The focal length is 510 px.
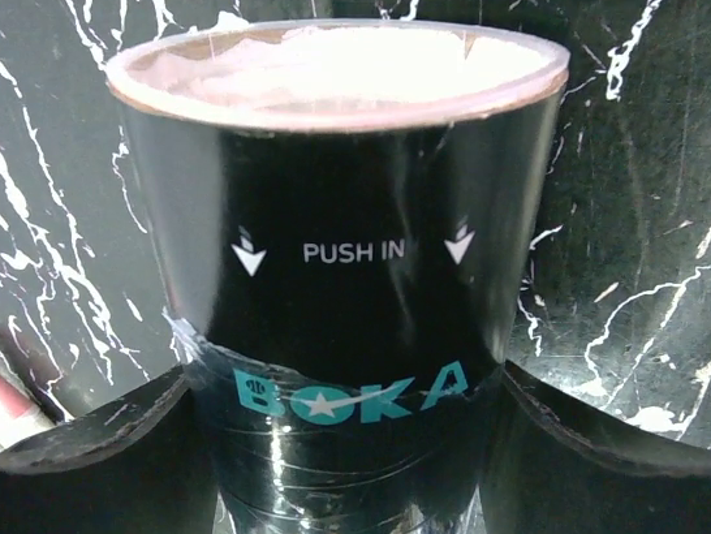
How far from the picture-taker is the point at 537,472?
86 mm

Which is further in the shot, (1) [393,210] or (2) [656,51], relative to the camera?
(2) [656,51]

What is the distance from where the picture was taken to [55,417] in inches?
11.13

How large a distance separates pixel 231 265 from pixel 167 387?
0.045 metres

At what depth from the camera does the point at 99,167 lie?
0.172 metres

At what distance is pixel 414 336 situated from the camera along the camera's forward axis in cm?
7.7

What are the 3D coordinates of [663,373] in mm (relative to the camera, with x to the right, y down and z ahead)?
(80, 28, 131)

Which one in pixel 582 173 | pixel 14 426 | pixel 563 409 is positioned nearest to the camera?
pixel 563 409

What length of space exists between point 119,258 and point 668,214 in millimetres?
177

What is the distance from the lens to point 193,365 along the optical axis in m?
0.091

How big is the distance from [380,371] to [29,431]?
0.274 meters

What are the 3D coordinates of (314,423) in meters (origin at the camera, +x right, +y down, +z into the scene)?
(-0.007, 0.026, 0.083)

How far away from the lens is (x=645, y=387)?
0.135m

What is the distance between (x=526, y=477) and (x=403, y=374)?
0.034 m

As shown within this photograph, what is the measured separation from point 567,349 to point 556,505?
0.068 meters

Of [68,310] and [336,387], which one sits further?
[68,310]

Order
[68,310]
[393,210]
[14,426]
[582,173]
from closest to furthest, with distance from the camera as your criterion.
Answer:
[393,210] < [582,173] < [68,310] < [14,426]

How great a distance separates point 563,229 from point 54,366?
24.8cm

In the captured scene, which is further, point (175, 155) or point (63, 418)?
point (63, 418)

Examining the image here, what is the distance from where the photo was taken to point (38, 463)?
6.1cm

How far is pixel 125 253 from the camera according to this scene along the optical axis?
0.189 m

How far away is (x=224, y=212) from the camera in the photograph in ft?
0.220

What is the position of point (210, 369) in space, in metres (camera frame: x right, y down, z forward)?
(-0.025, 0.017, 0.086)
